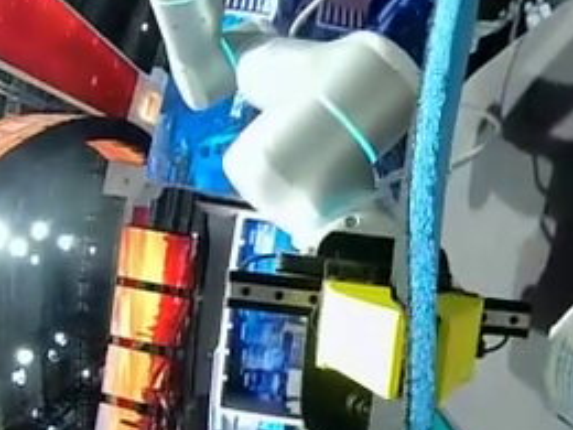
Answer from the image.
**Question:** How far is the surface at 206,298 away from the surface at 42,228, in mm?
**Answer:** About 2539 millimeters apart.

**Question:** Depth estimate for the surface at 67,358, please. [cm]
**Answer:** Close to 626.6 centimeters.

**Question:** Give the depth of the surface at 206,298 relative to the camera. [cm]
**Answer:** 633.7 centimeters or so.

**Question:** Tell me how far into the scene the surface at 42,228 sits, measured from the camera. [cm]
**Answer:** Depth: 575.4 centimeters.

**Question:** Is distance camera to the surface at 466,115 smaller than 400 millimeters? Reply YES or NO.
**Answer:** NO.

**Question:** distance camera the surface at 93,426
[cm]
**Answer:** It's 609.0 centimeters away.

